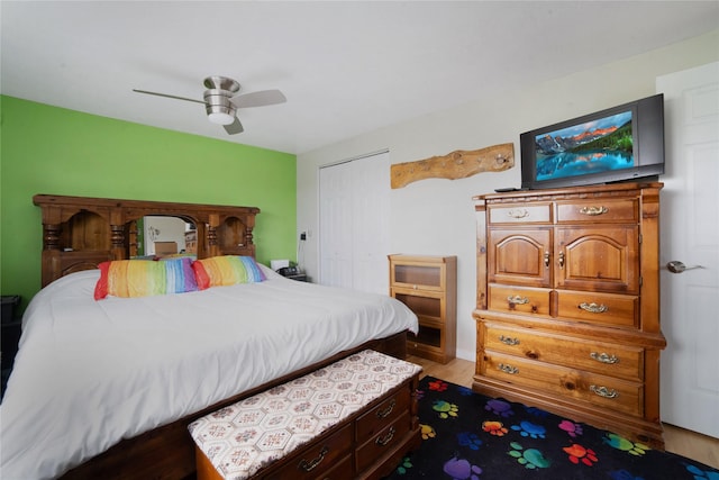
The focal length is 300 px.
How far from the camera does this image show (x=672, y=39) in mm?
1928

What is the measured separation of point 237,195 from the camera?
3.95 metres

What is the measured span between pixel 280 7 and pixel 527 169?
79.6 inches

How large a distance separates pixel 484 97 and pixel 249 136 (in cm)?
265

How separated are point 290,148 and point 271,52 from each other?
2.32 m

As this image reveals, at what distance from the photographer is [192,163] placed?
3566mm

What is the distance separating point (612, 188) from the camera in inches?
69.1

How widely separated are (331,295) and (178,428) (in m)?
1.28

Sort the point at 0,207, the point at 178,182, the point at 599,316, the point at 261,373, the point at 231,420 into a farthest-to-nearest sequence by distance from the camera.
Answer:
the point at 178,182
the point at 0,207
the point at 599,316
the point at 261,373
the point at 231,420

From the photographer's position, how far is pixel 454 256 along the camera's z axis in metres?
2.92

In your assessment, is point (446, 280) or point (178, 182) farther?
point (178, 182)

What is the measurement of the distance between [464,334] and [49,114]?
435 centimetres

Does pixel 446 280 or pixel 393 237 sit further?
pixel 393 237

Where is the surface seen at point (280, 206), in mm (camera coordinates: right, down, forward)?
(-1158, -493, 4430)

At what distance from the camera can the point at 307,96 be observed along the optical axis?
267cm

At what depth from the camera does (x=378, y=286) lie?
369 cm

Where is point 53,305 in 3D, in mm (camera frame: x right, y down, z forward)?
(-2035, 433, 2014)

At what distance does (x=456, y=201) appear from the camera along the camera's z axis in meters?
2.94

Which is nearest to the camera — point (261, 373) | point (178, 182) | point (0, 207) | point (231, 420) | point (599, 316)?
point (231, 420)

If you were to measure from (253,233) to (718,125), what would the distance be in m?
4.29

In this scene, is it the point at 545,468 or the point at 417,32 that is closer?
the point at 545,468

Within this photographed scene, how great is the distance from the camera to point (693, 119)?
6.06ft

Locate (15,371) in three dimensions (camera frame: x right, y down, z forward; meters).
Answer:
(-1.35, 0.51, 1.18)
